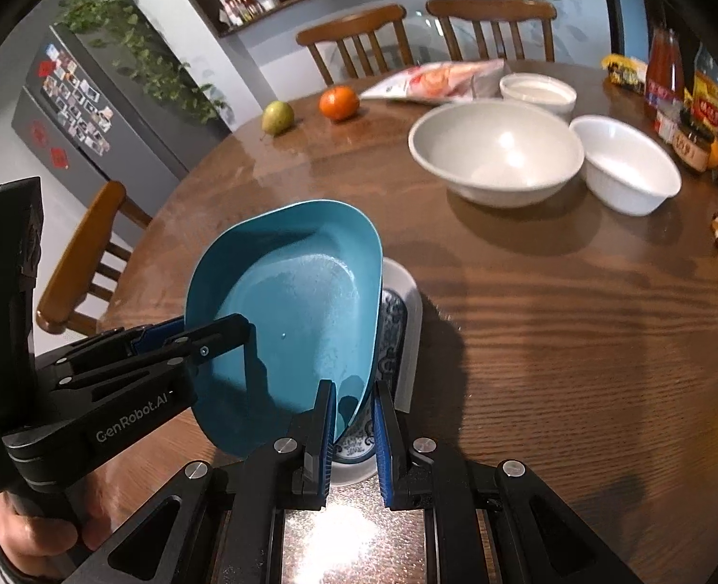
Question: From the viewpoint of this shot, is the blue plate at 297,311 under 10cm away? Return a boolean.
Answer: false

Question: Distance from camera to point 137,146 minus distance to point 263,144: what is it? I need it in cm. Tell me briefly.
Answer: With point 263,144 set to zero depth, point 137,146 sits at 40cm.

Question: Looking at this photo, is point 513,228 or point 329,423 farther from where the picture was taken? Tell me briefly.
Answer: Of the two, point 513,228 and point 329,423, the farther is point 513,228.

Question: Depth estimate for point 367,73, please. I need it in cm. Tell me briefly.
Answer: Point 367,73 is at a depth of 97cm.

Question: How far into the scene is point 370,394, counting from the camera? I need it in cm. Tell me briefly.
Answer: Point 370,394 sits 12cm from the camera.

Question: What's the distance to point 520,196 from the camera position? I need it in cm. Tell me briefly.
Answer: The range from the camera to point 520,196 is 16cm.

